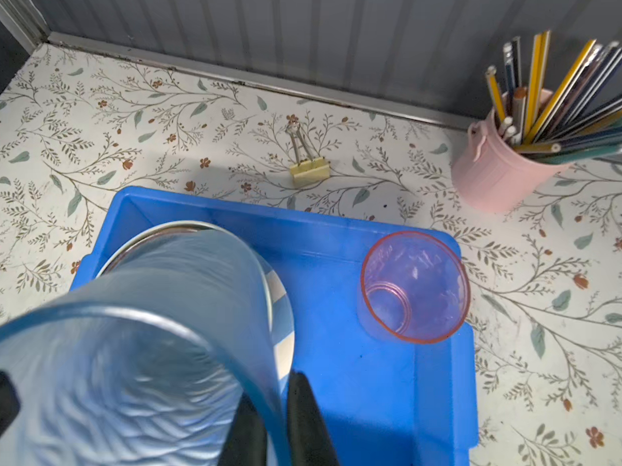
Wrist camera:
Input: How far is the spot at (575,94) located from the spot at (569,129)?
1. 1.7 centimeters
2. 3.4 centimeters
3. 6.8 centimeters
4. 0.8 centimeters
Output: 2
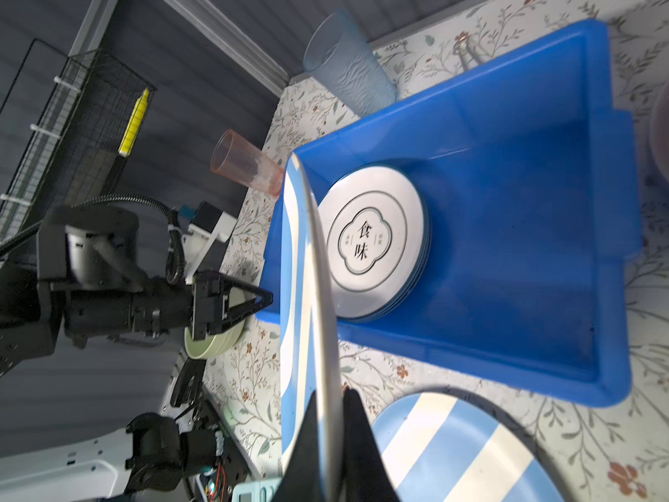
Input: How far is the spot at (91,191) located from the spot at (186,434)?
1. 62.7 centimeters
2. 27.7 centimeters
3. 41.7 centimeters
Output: 3
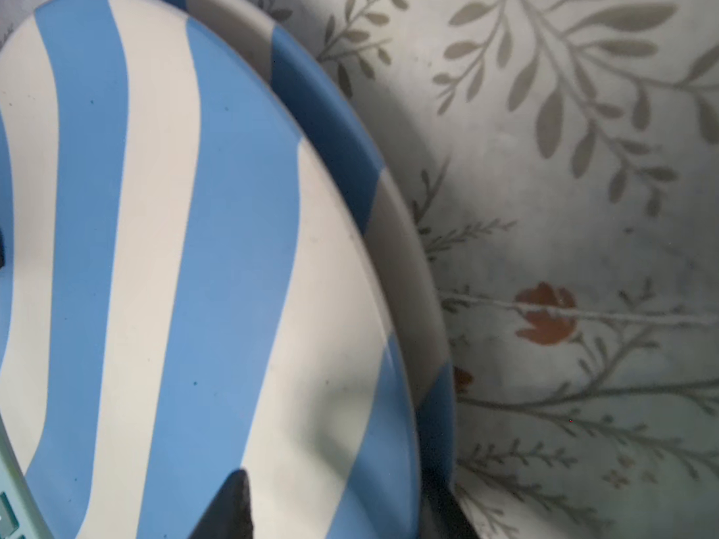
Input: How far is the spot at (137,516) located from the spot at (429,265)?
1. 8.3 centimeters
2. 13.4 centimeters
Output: 2
